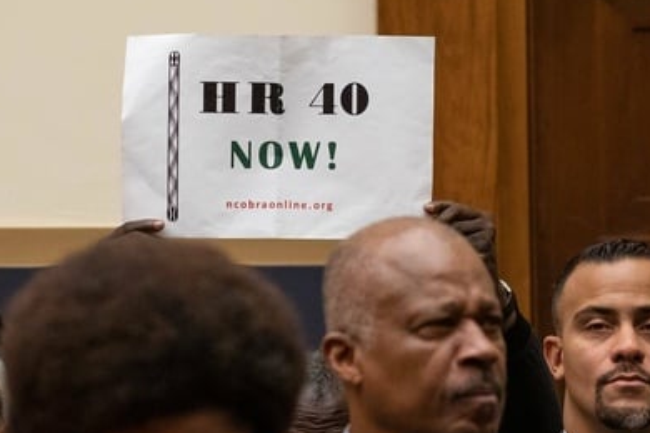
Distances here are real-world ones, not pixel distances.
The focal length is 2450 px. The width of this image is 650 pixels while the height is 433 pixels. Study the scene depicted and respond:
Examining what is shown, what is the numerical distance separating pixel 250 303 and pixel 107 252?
0.20m

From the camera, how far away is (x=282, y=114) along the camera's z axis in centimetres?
502

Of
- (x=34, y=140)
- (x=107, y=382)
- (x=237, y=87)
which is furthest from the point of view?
(x=34, y=140)

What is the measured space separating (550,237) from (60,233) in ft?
4.36

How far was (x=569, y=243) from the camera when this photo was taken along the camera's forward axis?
6.66m

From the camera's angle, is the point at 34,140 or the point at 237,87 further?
the point at 34,140

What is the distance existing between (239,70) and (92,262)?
1.91 m

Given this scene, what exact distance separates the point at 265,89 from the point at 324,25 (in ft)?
4.75

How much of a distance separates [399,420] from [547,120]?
9.29 feet

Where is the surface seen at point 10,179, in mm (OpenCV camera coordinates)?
(-818, -98, 6340)

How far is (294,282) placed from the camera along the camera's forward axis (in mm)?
6375

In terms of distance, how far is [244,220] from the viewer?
497 cm

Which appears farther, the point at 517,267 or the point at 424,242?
the point at 517,267

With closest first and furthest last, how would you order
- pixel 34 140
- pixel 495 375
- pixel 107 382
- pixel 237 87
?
pixel 107 382 → pixel 495 375 → pixel 237 87 → pixel 34 140

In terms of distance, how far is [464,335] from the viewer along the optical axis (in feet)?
13.1

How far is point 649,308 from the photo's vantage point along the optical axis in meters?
5.15

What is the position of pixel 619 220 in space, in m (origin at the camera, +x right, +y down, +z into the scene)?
(0.79, 0.01, 6.68)

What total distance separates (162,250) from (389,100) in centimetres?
196

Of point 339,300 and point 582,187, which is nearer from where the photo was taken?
point 339,300

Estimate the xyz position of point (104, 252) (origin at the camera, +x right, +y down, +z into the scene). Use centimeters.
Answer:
(-28, 5, 314)

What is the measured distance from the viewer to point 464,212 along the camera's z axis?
16.0ft

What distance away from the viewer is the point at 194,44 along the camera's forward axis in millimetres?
5000

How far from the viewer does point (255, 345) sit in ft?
10.1
